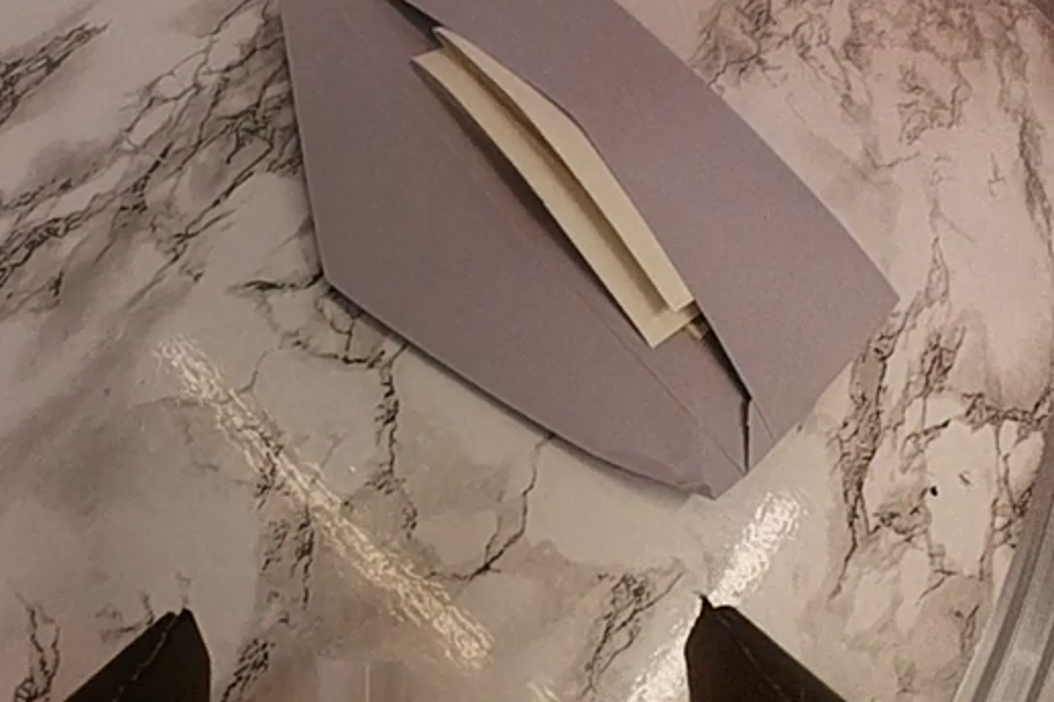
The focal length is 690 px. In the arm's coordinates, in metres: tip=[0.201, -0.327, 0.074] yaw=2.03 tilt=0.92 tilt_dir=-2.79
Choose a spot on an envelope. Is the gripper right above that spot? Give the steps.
Envelope: at (436, 235)
Where the gripper would land: (411, 647)
Offset right in the picture ≈ 0.006 m
Offset up in the picture ≈ 0.113 m
Picture right, in the arm's axes = (cos(yaw), sin(yaw)) = (cos(2.03), sin(2.03)) = (-0.443, 0.896)
Picture up, in the arm's axes = (-sin(yaw), cos(yaw)) = (-0.896, -0.443)
Move = offset right × picture right + offset up × picture up = 0.006 × (-0.443, 0.896) + 0.113 × (-0.896, -0.443) = (-0.104, -0.045) m
Target = tip + move = (0.201, -0.327) + (-0.104, -0.045) = (0.097, -0.372) m
Distance to move = √((-0.104)² + (-0.045)²) = 0.113 m
Lined up (within 0.02 m)? 0.113 ≥ 0.02, so no
